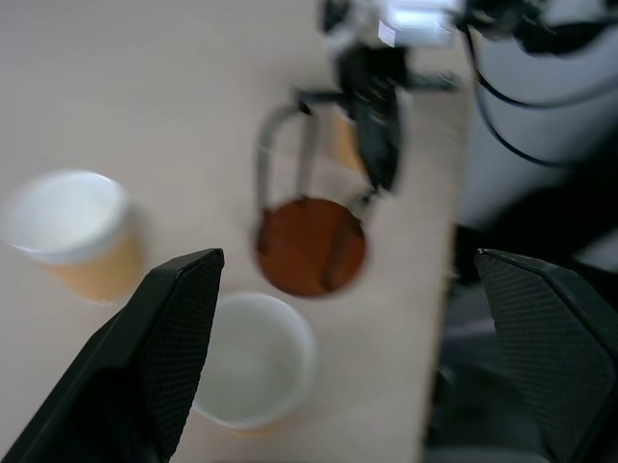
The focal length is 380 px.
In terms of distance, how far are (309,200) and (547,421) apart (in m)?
0.312

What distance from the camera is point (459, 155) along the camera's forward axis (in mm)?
435

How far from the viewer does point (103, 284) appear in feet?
0.916

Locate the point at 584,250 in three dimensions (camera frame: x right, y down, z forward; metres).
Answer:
(0.638, 0.040, 0.871)

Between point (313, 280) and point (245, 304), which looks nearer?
point (245, 304)

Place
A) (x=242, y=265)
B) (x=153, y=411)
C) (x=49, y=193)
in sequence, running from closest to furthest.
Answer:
(x=153, y=411), (x=49, y=193), (x=242, y=265)

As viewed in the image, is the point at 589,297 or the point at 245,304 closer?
the point at 589,297

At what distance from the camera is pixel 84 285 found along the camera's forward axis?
0.892 feet

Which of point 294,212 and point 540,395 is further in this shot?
point 294,212

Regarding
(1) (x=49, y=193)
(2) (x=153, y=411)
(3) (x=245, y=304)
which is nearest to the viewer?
(2) (x=153, y=411)

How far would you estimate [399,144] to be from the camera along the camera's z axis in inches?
10.51

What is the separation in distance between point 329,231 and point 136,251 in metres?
0.164

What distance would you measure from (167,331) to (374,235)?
305mm

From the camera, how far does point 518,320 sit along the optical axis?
0.278 feet

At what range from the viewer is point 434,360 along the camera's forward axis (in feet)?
0.965

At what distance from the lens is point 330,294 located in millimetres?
321

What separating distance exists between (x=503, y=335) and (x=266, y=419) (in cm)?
13.5

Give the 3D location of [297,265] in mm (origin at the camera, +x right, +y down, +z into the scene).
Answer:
(-9, 28, 328)

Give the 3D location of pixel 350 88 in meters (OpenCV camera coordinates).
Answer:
(0.028, -0.099, 0.259)

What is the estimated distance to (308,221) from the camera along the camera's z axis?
0.358 meters

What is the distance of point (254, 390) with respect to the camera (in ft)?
0.827

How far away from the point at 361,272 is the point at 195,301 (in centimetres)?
26.3

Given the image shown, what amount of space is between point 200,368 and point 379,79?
8.63 inches
